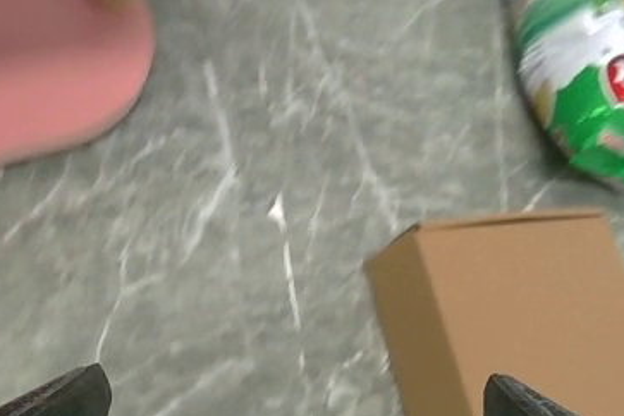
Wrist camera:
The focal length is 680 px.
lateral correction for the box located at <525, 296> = 0.141 metres right.
